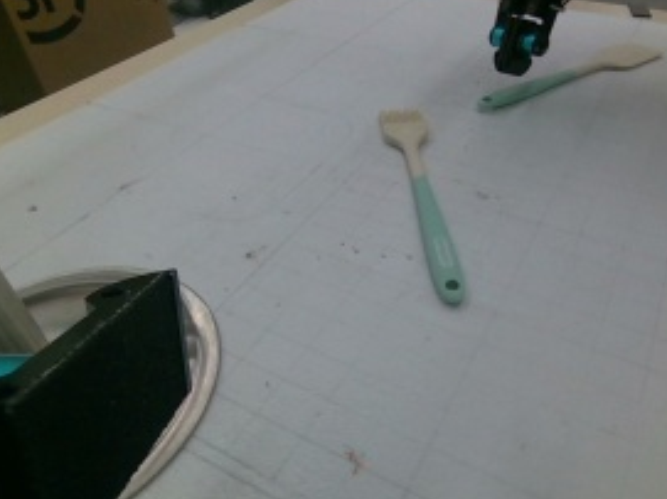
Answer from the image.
Operator: Between the spatula at (569,77) and the brush at (427,200), which is at greater depth?
A: the spatula
B: the brush
Robot: A
Operator: Between the point at (643,369) and the point at (515,148), which is at greater depth?
A: the point at (643,369)
B: the point at (515,148)
Robot: B
Operator: Between the point at (15,62) and the point at (500,384), which is at greater depth?
A: the point at (15,62)
B: the point at (500,384)
Robot: A
Operator: Between the point at (466,30) and the point at (468,347), which is at greater depth?
A: the point at (466,30)
B: the point at (468,347)
Robot: A
Operator: How much distance separates the camera from the point at (141,94)?
A: 24.7 cm
B: 91.5 cm
C: 47.5 cm
Robot: C
Operator: How far from the brush at (427,200) is the spatula at (569,77)?
A: 22.3 cm
B: 42.9 cm
Robot: A
